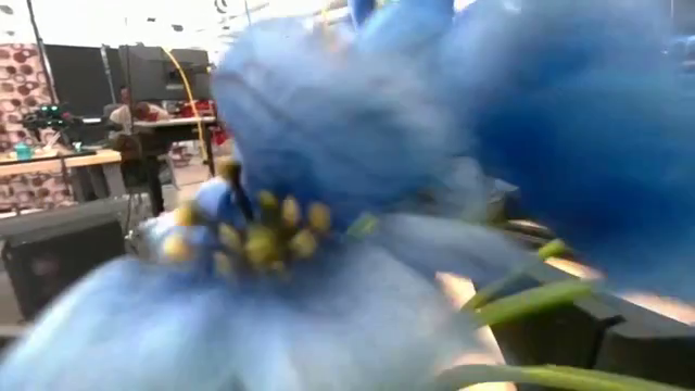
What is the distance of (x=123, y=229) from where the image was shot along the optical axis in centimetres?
212.3

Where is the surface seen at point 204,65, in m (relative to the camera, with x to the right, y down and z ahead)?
(-1.072, -0.979, 2.570)

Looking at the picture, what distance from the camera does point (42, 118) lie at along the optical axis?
2.39 metres

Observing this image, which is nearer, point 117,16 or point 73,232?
point 73,232

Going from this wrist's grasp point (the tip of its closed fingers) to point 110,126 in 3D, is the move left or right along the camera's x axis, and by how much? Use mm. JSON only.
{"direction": "left", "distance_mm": 1712}

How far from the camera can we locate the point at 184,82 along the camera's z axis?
8.348 feet

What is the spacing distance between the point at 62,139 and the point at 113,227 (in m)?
0.89

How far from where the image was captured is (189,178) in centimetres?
467.7

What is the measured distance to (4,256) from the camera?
5.809ft

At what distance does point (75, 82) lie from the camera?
3.41 m

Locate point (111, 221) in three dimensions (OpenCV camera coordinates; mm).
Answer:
(-1389, 129, 2023)

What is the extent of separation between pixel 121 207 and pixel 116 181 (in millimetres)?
330

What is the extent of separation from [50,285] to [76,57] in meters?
2.66

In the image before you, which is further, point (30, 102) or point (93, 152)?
point (30, 102)

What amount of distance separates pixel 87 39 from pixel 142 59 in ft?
6.51

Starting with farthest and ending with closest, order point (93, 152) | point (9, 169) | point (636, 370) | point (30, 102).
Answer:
1. point (30, 102)
2. point (93, 152)
3. point (9, 169)
4. point (636, 370)

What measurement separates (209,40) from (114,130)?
10.557 ft

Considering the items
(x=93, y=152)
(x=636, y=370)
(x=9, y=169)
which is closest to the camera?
(x=636, y=370)

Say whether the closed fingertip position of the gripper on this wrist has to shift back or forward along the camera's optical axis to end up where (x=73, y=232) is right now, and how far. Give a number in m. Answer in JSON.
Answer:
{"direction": "forward", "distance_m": 1.796}

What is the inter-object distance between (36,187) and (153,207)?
1942mm

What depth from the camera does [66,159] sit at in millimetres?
2047

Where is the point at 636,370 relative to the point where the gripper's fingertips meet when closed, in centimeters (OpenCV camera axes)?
(3.3, 0.7, -5.7)

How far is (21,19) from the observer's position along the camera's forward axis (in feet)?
10.76

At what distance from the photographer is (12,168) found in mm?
1817

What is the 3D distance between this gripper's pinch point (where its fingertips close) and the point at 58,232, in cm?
237.2

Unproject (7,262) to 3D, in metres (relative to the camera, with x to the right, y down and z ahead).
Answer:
(-1.744, 0.322, 1.769)

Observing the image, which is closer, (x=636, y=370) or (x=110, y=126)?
(x=636, y=370)
